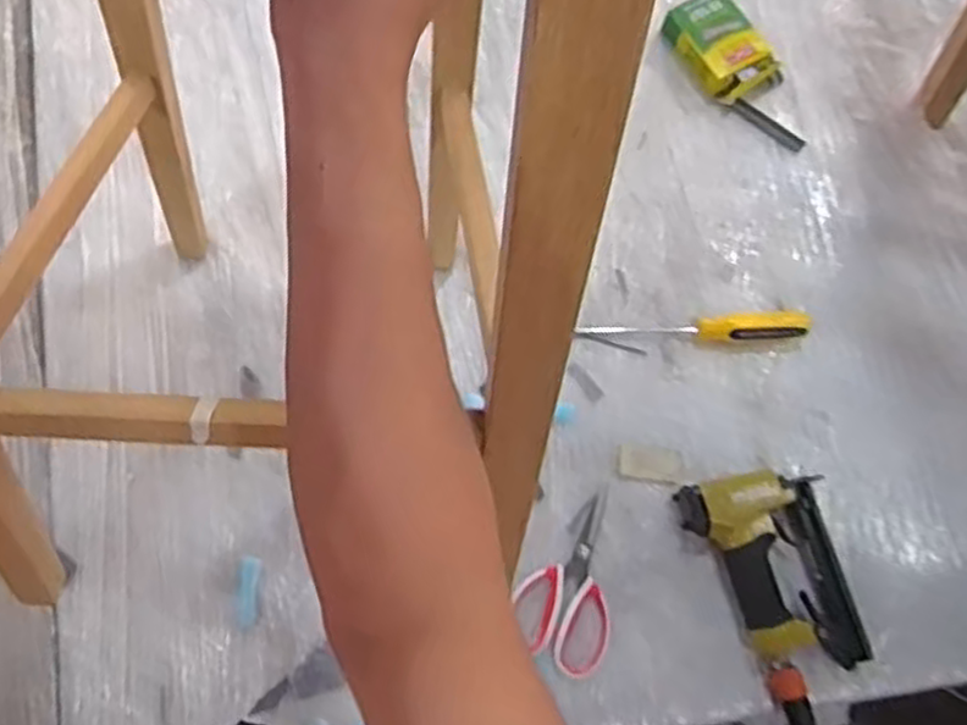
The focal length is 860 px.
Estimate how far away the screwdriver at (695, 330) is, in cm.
91.7
